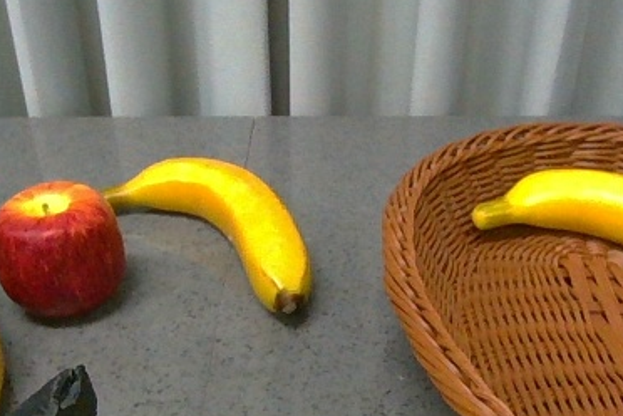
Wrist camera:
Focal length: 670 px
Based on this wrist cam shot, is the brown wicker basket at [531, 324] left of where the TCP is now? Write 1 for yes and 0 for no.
0

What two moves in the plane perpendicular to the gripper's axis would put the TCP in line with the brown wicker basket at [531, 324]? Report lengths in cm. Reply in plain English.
It's 11.5 cm to the right and 14.1 cm down in the gripper's frame.

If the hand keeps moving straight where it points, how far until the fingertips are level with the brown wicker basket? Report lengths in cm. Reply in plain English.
Still 19.5 cm.

